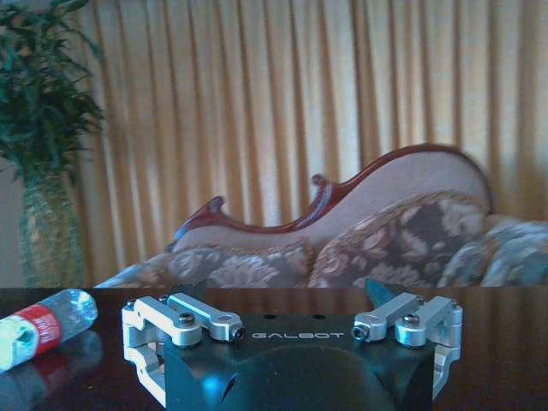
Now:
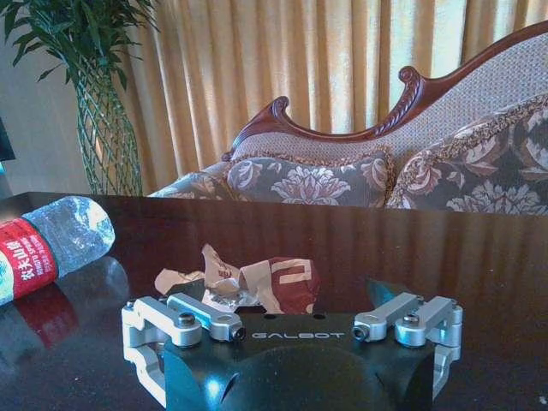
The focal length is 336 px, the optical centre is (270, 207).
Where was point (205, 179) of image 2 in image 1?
[149, 269]
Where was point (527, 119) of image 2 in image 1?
[401, 216]
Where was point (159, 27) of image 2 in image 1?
[110, 135]
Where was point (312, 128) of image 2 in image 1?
[246, 222]
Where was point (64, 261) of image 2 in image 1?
[65, 331]
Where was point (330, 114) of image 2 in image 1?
[261, 210]
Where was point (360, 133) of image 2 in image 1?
[285, 226]
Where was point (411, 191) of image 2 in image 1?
[326, 274]
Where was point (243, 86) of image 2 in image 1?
[185, 185]
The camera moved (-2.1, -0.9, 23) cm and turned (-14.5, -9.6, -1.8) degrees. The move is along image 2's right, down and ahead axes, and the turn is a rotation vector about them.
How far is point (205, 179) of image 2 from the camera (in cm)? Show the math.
Match in image 1: (149, 269)
Lens distortion: small
With the camera's turn undone = (149, 269) rotated by (14.5, 9.6, 1.8) degrees = (210, 179)
Shift in x = 210 - 205 = 5 px, too small to triangulate
Depth ≈ 148.4 cm
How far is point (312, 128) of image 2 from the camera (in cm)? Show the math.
Match in image 1: (246, 222)
Lens distortion: small
With the camera's turn undone = (246, 222) rotated by (14.5, 9.6, 1.8) degrees = (304, 136)
Shift in x = 304 - 312 = -8 px, too small to triangulate
Depth ≈ 209.3 cm
